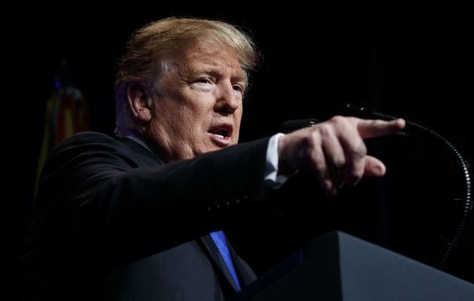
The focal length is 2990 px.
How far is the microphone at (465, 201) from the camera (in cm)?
489.3
